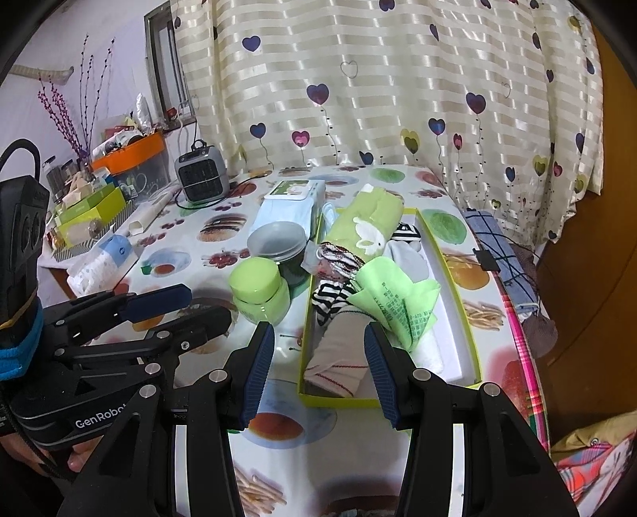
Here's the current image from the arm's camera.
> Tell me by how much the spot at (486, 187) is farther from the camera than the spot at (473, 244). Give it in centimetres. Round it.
29cm
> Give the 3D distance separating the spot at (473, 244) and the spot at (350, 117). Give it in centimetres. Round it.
47cm
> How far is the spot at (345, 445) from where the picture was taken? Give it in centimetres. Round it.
16cm
